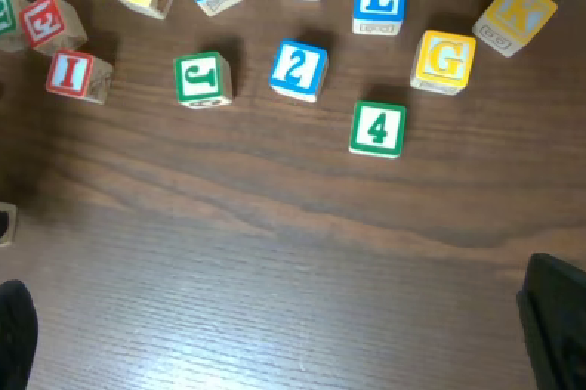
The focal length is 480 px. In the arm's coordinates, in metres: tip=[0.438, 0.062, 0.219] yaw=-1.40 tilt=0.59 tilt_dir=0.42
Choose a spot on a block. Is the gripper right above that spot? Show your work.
Block: at (523, 9)
Spot straight below the gripper: (319, 235)
Error right in the picture ≈ 0.121 m
Error up in the picture ≈ 0.133 m
Picture right, in the arm's axes = (cos(yaw), sin(yaw)) = (cos(-1.40), sin(-1.40)) = (0.170, -0.985)
Picture up, in the arm's axes = (-sin(yaw), cos(yaw)) = (0.985, 0.170)
Move = error right · picture right + error up · picture up = 0.121 · (0.170, -0.985) + 0.133 · (0.985, 0.170) = (0.152, -0.097) m
New position = tip + move = (0.438, 0.062) + (0.152, -0.097) = (0.590, -0.035) m
Length of the move = √(0.152² + (-0.097)²) = 0.180 m
Lined up (within 0.02 m)? 0.180 ≥ 0.02, so no
